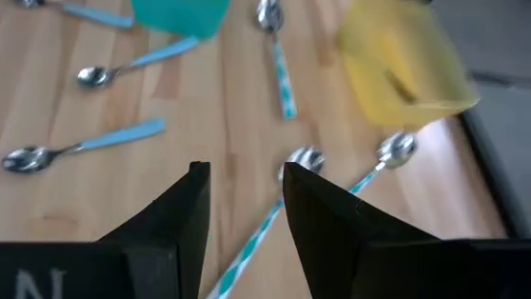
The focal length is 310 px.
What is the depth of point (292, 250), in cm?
31.5
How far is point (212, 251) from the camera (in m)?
0.30
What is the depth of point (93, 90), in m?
0.35
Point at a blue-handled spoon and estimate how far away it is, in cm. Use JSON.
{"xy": [30, 159], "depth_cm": 29.5}
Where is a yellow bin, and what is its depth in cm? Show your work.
Location: (413, 89)
Endpoints: (351, 81), (446, 38)
Size in the image = sqrt((446 - 351)^2 + (81 - 38)^2) = 104 px
True size: about 14.7 cm
Depth = focal length * true size / size in the image = 310 * 14.7 / 104 = 43.8 cm
